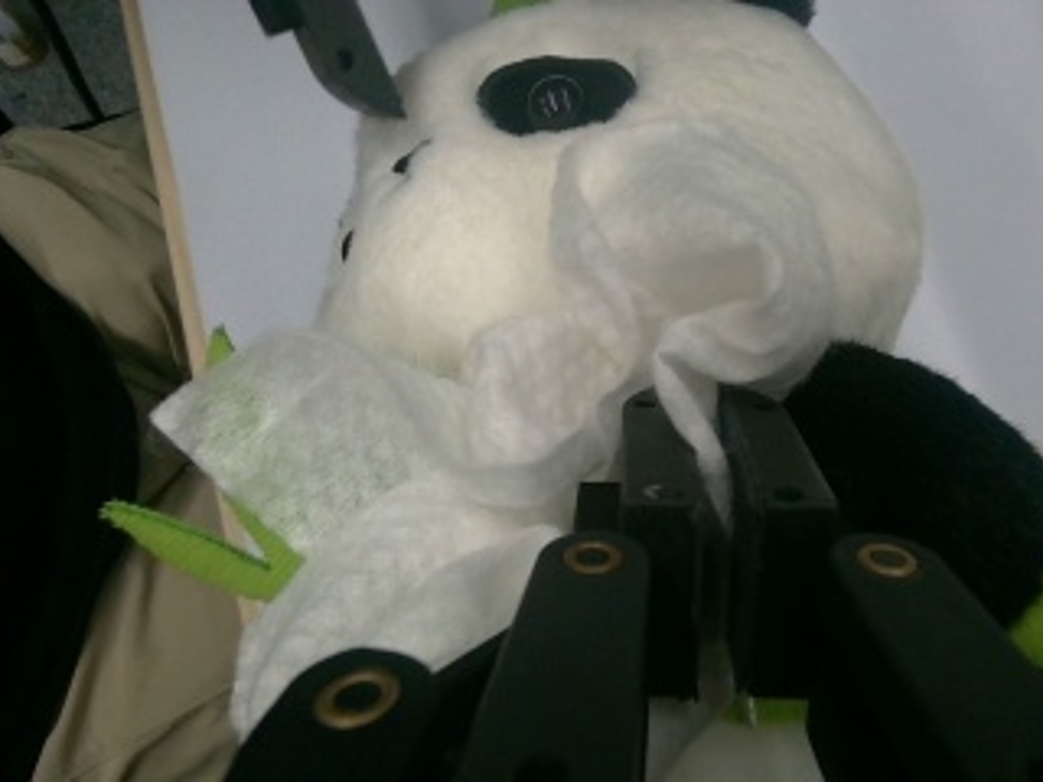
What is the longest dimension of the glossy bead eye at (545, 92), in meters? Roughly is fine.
I'd put the glossy bead eye at (545, 92) at 0.03 meters.

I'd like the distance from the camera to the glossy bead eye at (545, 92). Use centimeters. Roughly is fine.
14 centimeters or so.

